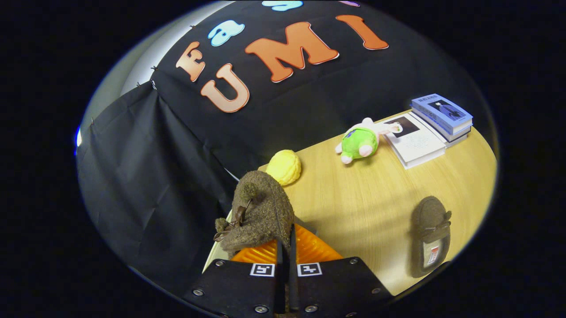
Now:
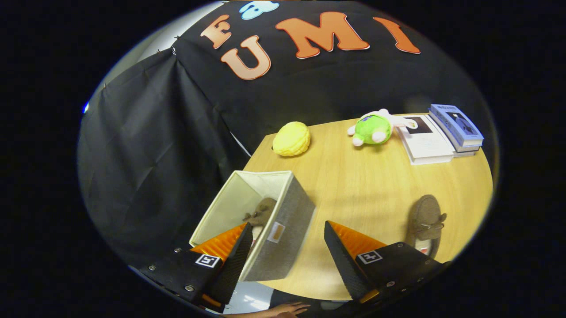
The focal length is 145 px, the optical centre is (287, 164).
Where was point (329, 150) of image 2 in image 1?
[321, 173]
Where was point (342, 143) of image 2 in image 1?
[332, 163]
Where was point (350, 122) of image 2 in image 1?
[337, 139]
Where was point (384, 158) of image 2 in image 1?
[376, 169]
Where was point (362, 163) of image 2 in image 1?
[355, 179]
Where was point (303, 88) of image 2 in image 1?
[284, 113]
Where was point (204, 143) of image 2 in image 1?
[201, 180]
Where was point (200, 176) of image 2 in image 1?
[203, 213]
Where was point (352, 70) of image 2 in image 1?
[326, 86]
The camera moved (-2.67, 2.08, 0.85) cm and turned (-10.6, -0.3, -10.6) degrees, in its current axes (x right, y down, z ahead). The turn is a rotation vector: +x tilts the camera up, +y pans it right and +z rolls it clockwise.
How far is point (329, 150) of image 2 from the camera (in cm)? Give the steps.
Match in image 1: (321, 173)
Lens distortion: small
Corrected for the turn = (321, 173) rotated by (10.6, 0.3, 10.6) degrees = (322, 152)
Parallax in x = 322 - 329 = -7 px, too small to triangulate
Depth ≈ 52.8 cm
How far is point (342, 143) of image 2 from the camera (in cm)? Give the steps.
Match in image 1: (332, 163)
Lens distortion: small
Corrected for the turn = (332, 163) rotated by (10.6, 0.3, 10.6) degrees = (335, 145)
Parallax in x = 335 - 342 = -7 px, too small to triangulate
Depth ≈ 52.4 cm
